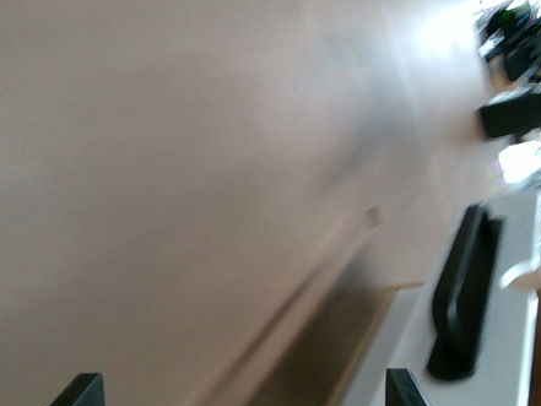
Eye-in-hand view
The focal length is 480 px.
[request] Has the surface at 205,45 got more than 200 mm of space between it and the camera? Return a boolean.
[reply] True
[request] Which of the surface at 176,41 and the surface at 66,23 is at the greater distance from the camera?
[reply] The surface at 176,41.
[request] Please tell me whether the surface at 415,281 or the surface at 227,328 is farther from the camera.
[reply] The surface at 415,281.
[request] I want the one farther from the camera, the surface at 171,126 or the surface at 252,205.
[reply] The surface at 252,205.
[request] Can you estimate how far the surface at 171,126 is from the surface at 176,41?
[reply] 70 mm.
